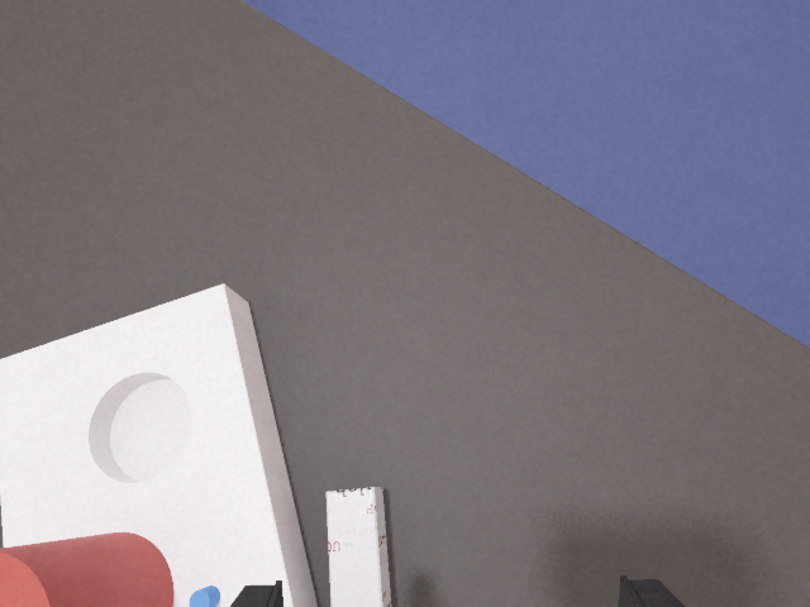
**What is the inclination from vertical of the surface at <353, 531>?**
around 90°

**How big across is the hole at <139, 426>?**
around 4.5 centimetres

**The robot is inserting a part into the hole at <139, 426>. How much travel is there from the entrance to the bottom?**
around 1.4 centimetres

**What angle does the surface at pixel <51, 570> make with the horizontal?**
around 90°

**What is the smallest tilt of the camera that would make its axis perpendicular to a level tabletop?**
around 19°

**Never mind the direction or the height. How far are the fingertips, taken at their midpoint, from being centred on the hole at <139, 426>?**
around 13.8 centimetres

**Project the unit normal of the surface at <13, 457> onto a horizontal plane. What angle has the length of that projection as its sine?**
around 0°

